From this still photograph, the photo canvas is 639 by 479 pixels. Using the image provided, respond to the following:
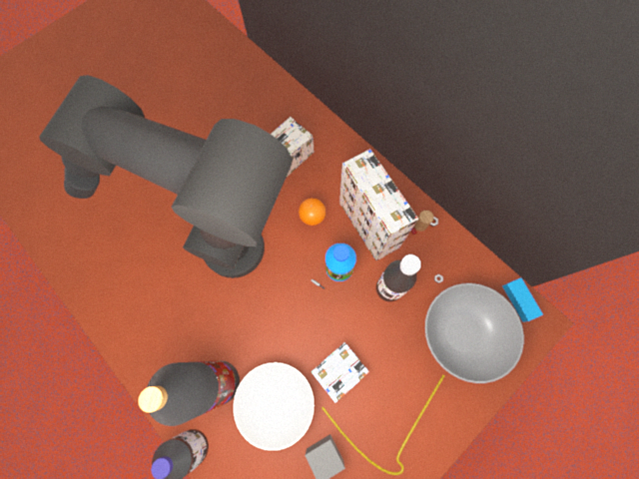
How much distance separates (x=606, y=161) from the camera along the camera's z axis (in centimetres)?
75.8

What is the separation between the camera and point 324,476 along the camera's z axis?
0.673 m

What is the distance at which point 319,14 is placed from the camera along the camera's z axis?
1.145 metres

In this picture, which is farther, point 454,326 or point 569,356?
point 569,356

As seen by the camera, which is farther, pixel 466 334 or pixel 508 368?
pixel 466 334

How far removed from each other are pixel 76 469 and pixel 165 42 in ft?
4.940

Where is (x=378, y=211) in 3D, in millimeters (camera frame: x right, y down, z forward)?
(107, -51, 673)

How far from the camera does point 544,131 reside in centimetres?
82.0

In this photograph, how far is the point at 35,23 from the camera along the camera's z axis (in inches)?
79.13

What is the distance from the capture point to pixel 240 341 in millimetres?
799

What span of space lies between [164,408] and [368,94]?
3.588 feet

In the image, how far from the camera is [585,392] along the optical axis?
140.0cm

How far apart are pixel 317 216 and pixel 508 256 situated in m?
0.803

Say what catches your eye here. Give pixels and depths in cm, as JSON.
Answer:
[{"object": "block", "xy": [522, 300], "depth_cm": 78.3}, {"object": "box", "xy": [374, 205], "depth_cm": 67.7}, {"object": "bottle", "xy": [180, 455], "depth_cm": 63.6}, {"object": "bowl", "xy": [474, 333], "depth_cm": 78.8}]

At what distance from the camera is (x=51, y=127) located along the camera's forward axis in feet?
1.772

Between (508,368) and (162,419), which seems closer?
(162,419)

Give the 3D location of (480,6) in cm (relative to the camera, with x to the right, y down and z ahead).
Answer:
(31.8, -45.9, 73.4)

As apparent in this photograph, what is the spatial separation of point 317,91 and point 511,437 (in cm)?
151.2
